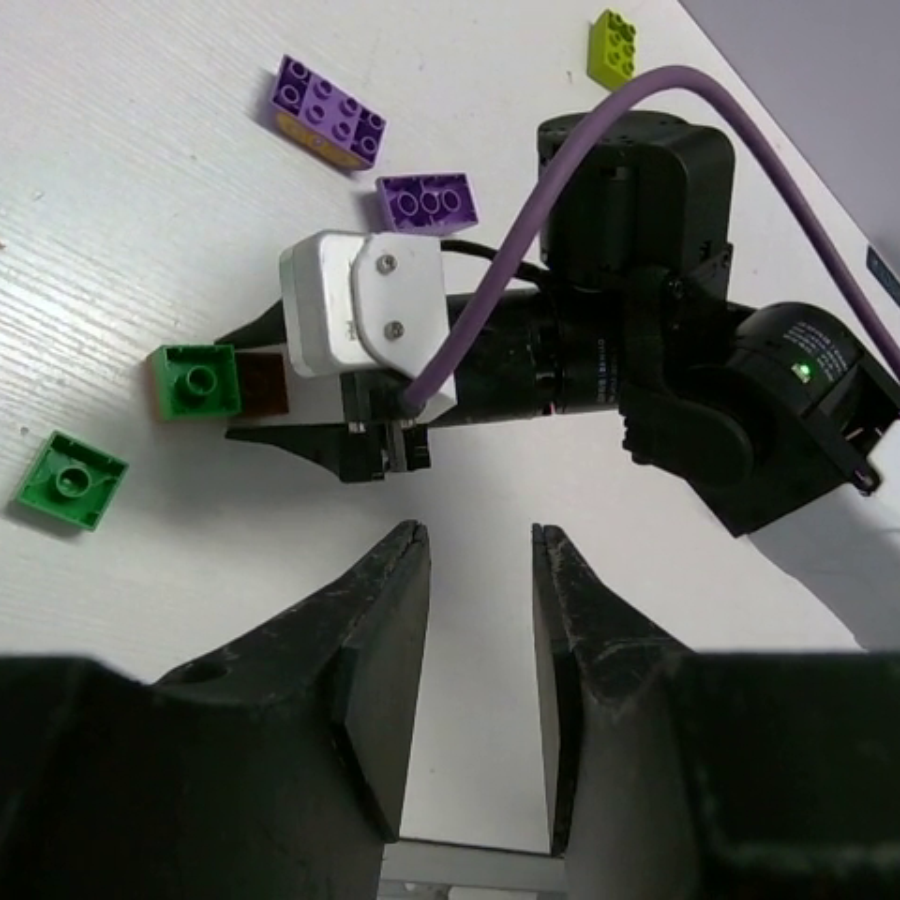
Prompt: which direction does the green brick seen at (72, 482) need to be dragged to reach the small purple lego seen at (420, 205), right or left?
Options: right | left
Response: right

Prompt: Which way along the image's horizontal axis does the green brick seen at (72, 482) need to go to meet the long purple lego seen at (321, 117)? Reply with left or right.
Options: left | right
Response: right

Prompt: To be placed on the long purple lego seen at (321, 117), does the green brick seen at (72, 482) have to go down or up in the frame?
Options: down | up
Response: up

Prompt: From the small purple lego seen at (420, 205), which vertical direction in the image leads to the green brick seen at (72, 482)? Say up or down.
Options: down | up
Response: down

